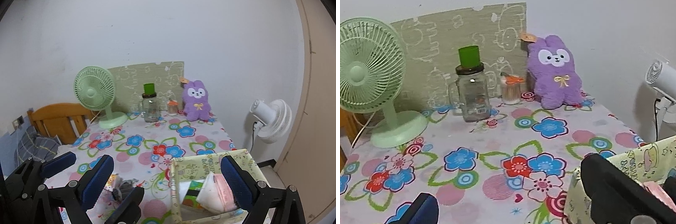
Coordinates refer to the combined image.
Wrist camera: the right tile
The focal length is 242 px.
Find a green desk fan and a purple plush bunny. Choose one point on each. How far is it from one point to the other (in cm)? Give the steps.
Green desk fan: pixel (363, 77), depth ≈ 38.9 cm
Purple plush bunny: pixel (555, 73), depth ≈ 63.8 cm
Offset in the image plane ≈ 40.3 cm
Depth offset = 63.8 - 38.9 = 24.9 cm
Straight-line distance = sqrt(offset in the image plane^2 + depth offset^2) = sqrt(40.3^2 + 24.9^2) = 47.4 cm
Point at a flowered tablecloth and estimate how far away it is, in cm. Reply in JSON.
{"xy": [494, 159], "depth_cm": 47.3}
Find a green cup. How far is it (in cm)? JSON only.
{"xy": [470, 57], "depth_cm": 54.6}
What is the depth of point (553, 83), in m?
0.635
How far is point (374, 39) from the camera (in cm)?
37.5
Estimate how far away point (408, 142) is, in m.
0.542
